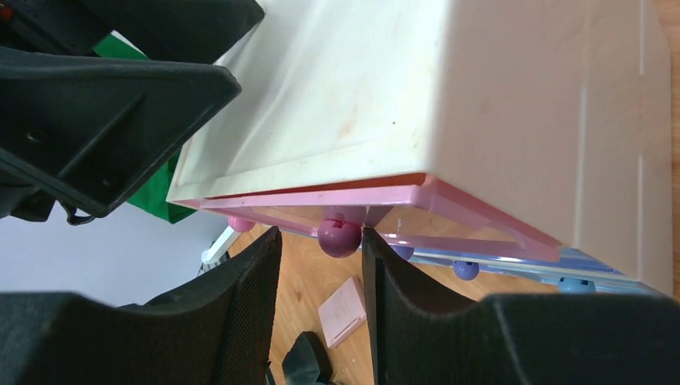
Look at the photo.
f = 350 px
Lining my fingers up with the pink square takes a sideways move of 1.4 centimeters right.
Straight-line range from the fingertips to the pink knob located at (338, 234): 0.7 centimeters.
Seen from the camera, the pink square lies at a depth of 40.7 centimeters.
